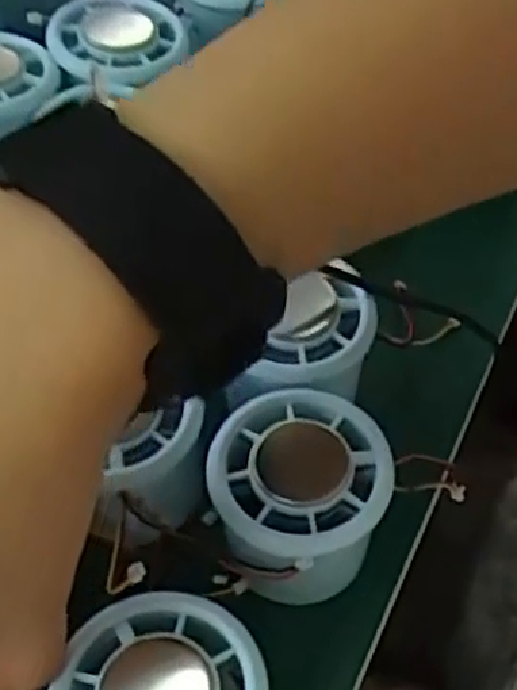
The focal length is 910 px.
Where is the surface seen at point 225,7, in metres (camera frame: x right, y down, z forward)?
(-0.013, -0.147, 0.419)

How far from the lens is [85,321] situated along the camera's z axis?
0.170m

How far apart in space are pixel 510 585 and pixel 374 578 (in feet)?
0.617

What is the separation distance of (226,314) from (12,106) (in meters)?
0.221

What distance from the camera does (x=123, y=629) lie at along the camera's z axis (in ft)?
0.816

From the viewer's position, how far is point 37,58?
395mm

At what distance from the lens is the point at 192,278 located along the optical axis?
0.186 meters

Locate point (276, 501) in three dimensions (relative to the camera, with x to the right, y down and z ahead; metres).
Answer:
(0.006, 0.048, 0.275)

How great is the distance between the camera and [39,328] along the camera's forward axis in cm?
17.1

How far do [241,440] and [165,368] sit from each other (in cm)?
10.6

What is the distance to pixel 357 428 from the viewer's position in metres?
0.292

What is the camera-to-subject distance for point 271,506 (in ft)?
0.903

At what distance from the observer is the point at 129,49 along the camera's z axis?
398 millimetres

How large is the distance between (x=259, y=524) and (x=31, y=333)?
121mm

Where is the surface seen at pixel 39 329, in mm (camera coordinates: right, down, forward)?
(-39, -2, 171)

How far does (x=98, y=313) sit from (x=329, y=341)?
154 millimetres

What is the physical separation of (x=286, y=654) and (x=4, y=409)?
0.174 metres

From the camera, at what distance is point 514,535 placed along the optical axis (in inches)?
19.39
